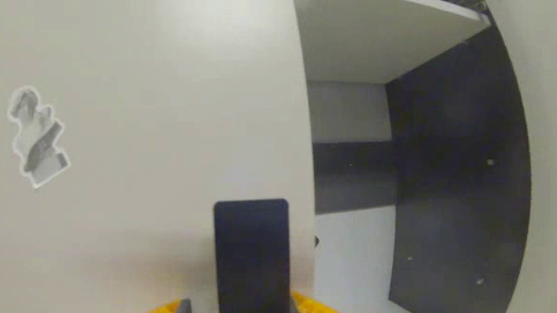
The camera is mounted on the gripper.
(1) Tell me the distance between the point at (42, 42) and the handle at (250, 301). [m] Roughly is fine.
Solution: 0.20 metres
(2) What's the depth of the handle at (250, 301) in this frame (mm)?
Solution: 114 millimetres
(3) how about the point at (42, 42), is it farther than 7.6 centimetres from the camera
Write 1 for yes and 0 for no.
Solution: 1
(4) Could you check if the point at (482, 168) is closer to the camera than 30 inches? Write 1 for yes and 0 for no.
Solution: 1
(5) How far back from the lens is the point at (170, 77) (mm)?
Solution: 147 millimetres
